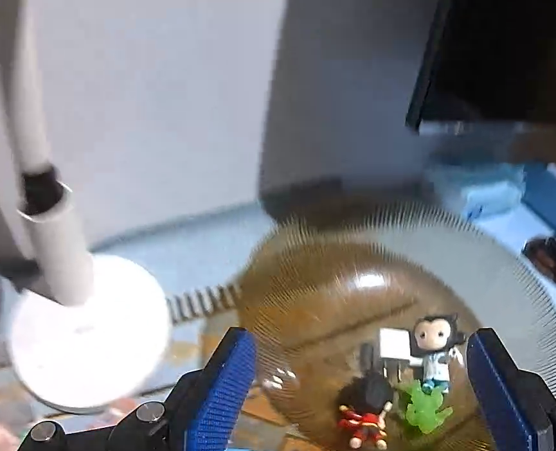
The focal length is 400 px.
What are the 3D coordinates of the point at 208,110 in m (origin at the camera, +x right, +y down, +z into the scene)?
(-0.066, -0.103, 0.346)

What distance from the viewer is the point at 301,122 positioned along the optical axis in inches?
15.51

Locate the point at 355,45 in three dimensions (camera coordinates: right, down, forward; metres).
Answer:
(0.070, -0.177, 0.354)

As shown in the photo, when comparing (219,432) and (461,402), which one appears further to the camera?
(461,402)

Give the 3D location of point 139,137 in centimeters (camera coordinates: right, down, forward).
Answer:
(-12.7, -7.7, 33.5)

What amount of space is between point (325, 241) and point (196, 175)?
144 millimetres

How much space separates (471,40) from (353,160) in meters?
0.213

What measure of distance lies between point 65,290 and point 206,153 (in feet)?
0.601

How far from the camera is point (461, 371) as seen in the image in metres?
0.313

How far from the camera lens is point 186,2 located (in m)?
0.273

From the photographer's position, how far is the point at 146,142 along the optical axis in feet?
1.122

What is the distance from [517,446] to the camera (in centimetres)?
5.7

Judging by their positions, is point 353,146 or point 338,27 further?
point 353,146

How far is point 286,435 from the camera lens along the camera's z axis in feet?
0.882

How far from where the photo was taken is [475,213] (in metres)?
0.475

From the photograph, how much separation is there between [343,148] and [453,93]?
15.9cm

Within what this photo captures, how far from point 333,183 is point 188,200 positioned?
0.576ft

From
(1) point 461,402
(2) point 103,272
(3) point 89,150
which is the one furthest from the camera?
(2) point 103,272

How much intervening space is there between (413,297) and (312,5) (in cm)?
29.9

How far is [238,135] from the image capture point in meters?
0.376

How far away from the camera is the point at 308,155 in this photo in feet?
1.400

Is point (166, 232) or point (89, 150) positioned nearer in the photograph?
point (89, 150)

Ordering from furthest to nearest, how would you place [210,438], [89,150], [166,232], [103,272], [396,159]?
1. [396,159]
2. [166,232]
3. [103,272]
4. [89,150]
5. [210,438]
